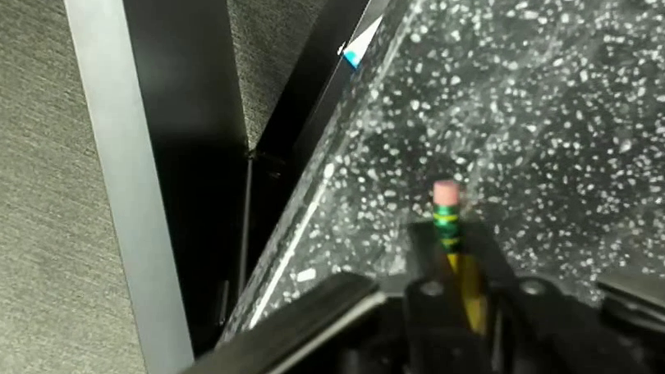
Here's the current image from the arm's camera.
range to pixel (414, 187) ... 18 cm.
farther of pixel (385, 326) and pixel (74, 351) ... Pixel (74, 351).
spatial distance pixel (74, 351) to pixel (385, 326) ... 114 cm.
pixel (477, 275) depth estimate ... 14 cm.
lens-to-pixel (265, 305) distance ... 19 cm.
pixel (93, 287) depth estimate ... 109 cm.
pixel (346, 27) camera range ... 84 cm.
